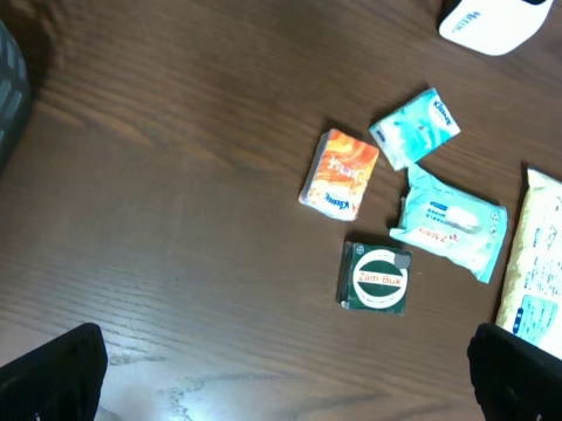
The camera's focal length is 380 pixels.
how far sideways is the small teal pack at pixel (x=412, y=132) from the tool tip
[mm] Right 124 millimeters.
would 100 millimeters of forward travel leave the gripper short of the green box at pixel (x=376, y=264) Yes.
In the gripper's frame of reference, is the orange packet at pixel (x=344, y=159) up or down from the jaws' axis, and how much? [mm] Down 40 millimeters.
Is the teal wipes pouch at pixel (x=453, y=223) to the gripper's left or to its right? Right.
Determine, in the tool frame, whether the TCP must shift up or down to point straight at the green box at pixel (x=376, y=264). Down.
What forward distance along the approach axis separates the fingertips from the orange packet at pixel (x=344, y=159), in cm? 26.6 centimeters.
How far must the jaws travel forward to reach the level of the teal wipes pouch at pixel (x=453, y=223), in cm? 25.7 centimeters.
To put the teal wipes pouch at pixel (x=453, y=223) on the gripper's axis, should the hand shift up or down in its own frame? Down.
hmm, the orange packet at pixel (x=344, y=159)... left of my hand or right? Right.
